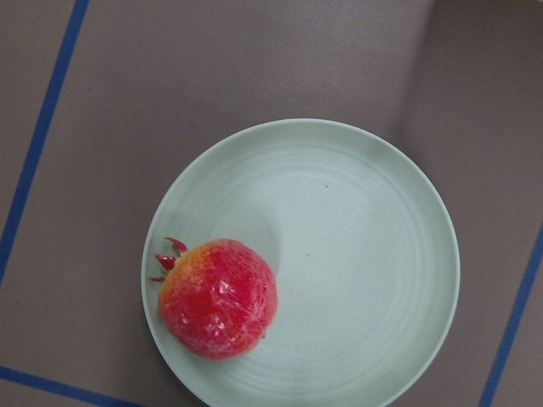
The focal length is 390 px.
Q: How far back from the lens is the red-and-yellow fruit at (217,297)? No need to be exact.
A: 24 centimetres from the camera.
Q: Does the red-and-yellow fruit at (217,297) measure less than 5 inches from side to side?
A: Yes
